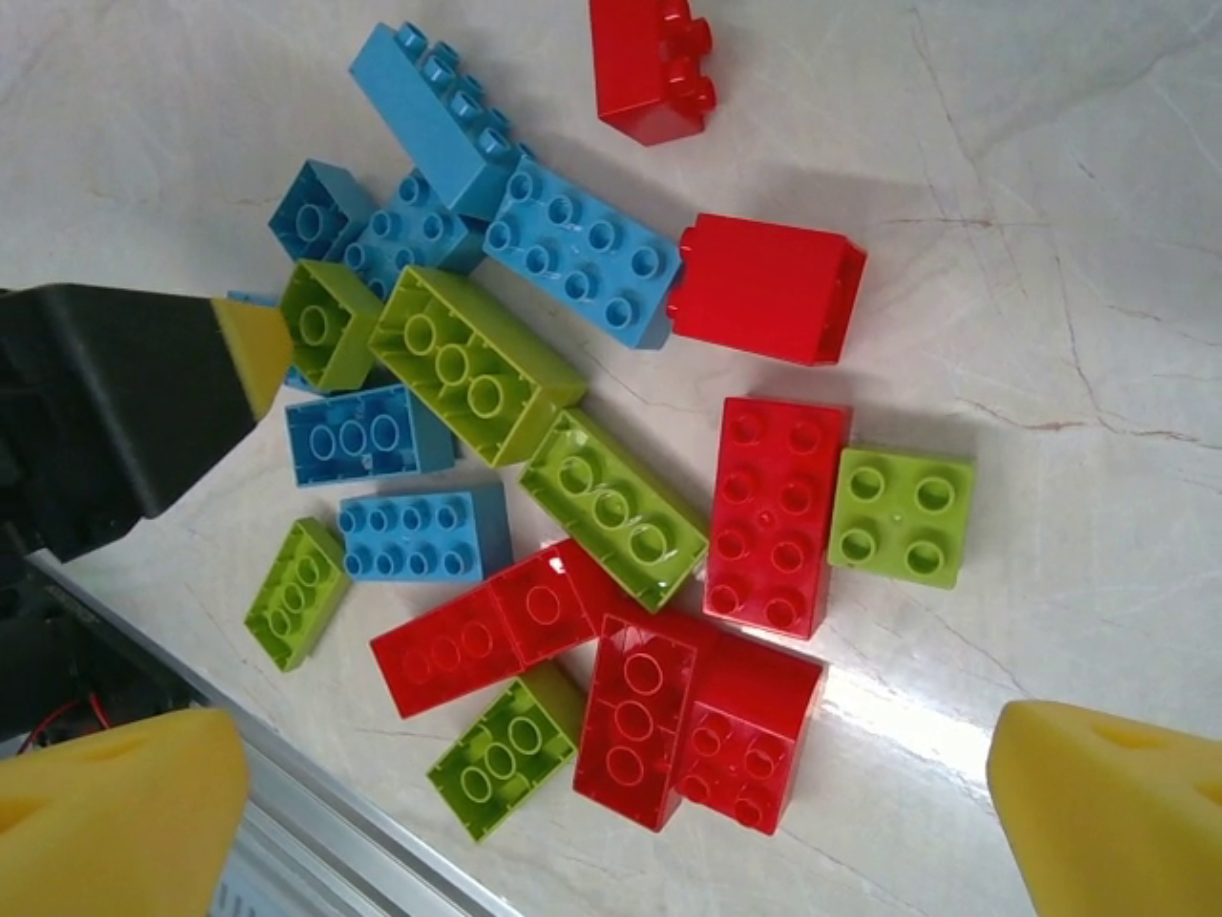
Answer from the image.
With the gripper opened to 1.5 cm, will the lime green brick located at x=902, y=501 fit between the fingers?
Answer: no
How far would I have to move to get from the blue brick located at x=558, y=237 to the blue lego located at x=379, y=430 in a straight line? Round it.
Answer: 10 cm
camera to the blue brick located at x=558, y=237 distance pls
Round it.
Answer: 23 cm
